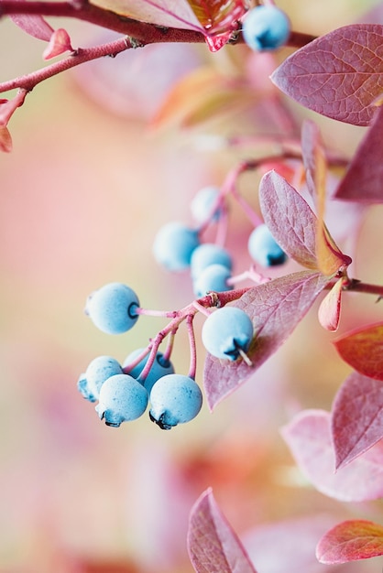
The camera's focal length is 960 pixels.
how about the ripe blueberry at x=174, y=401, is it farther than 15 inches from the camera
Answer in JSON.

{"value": false}

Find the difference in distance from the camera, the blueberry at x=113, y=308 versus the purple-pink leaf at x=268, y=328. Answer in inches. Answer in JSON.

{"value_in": 1.2}

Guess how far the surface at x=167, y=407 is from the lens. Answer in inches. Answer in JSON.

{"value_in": 7.8}

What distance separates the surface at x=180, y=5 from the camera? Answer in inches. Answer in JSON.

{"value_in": 7.5}

